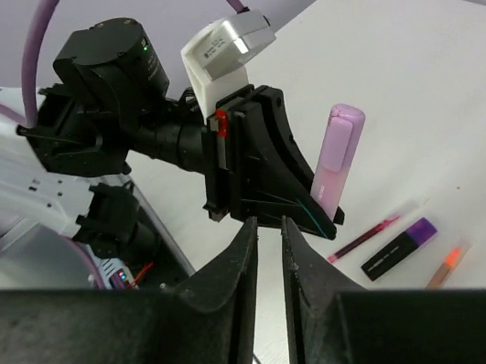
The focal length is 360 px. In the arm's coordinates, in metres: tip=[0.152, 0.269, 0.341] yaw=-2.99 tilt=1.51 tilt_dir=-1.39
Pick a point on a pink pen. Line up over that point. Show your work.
Pink pen: pixel (346, 120)
Where the gripper would land: (361, 360)
Error right in the image ≈ 0.038 m, ignoring height (the point only appears left of the landing spot because of the viewpoint)
Error up in the image ≈ 0.095 m
Image right, in the arm's axes = (cos(yaw), sin(yaw)) = (cos(-2.99), sin(-2.99)) = (-0.989, -0.151)
Image up, in the arm's axes = (-sin(yaw), cos(yaw)) = (0.151, -0.989)
Move = error right × image right + error up × image up = 0.038 × (-0.989, -0.151) + 0.095 × (0.151, -0.989) = (-0.023, -0.100) m
Target = tip + move = (0.152, 0.269) + (-0.023, -0.100) = (0.129, 0.169) m
Length of the move = √((-0.023)² + (-0.100)²) = 0.103 m
Lined up to begin with (within 0.02 m)? 0.103 ≥ 0.02, so no
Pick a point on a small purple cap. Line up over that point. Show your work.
Small purple cap: pixel (422, 230)
Where the gripper would land: (361, 360)
Error right in the image ≈ 0.098 m
Error up in the image ≈ 0.140 m
Image right, in the arm's axes = (cos(yaw), sin(yaw)) = (cos(-2.99), sin(-2.99)) = (-0.989, -0.151)
Image up, in the arm's axes = (-sin(yaw), cos(yaw)) = (0.151, -0.989)
Move = error right × image right + error up × image up = 0.098 × (-0.989, -0.151) + 0.140 × (0.151, -0.989) = (-0.076, -0.153) m
Target = tip + move = (0.152, 0.269) + (-0.076, -0.153) = (0.076, 0.116) m
Length of the move = √((-0.076)² + (-0.153)²) = 0.171 m
Lined up to begin with (within 0.02 m)? 0.171 ≥ 0.02, so no
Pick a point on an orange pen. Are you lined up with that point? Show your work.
Orange pen: pixel (454, 257)
Where the gripper would land: (361, 360)
Error right in the image ≈ 0.126 m
Error up in the image ≈ 0.103 m
Image right, in the arm's axes = (cos(yaw), sin(yaw)) = (cos(-2.99), sin(-2.99)) = (-0.989, -0.151)
Image up, in the arm's axes = (-sin(yaw), cos(yaw)) = (0.151, -0.989)
Move = error right × image right + error up × image up = 0.126 × (-0.989, -0.151) + 0.103 × (0.151, -0.989) = (-0.109, -0.121) m
Target = tip + move = (0.152, 0.269) + (-0.109, -0.121) = (0.043, 0.148) m
Length of the move = √((-0.109)² + (-0.121)²) = 0.163 m
Lined up (within 0.02 m)? 0.163 ≥ 0.02, so no
